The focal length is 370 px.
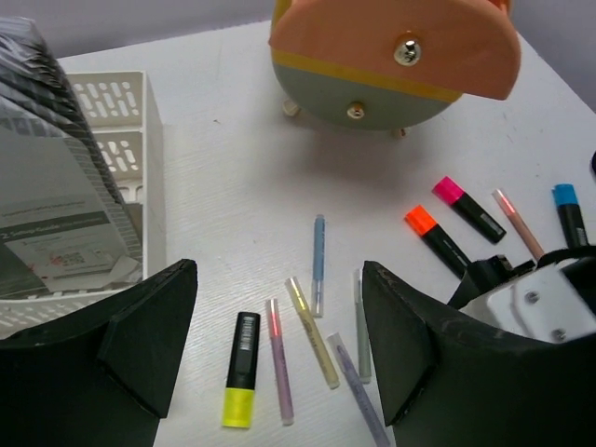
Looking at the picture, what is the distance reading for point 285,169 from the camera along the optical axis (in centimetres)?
46.7

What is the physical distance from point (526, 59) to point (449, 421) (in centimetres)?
75.5

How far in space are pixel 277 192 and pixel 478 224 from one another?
25.8 cm

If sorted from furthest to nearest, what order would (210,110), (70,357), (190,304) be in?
(210,110) → (190,304) → (70,357)

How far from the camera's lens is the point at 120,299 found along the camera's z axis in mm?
99

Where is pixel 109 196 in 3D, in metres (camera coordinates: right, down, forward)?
(-0.141, -0.023, 0.283)

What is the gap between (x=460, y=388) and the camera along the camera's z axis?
2.43 inches

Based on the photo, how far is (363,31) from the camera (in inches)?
11.07

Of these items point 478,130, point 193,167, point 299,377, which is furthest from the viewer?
point 478,130

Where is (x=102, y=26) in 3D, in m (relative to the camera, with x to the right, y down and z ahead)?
(-0.260, -0.277, 0.500)

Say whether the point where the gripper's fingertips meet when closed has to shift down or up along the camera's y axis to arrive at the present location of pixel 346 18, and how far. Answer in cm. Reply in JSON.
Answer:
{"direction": "up", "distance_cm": 17.5}

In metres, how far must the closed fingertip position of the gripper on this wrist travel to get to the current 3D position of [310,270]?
0.268

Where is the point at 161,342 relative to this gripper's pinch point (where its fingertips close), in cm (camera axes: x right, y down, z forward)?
(-3.4, 1.9, -3.8)

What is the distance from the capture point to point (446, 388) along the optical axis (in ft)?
0.221

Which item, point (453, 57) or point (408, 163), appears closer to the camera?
point (453, 57)

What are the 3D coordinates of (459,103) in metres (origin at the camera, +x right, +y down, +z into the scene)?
(0.260, -0.190, 0.561)

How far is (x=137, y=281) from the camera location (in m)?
0.380

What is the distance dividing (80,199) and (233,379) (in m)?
0.206

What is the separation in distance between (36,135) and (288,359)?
286 mm

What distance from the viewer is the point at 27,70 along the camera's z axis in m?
0.186

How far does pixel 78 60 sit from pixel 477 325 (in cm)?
59.4

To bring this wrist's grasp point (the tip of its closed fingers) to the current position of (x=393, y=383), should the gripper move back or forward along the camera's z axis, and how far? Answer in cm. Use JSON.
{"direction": "back", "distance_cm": 4.7}

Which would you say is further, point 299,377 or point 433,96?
point 433,96

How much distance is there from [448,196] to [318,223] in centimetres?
18.0

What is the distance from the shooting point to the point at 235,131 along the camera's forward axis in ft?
1.580

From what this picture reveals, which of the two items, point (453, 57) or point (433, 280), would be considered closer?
point (453, 57)

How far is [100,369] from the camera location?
77 millimetres
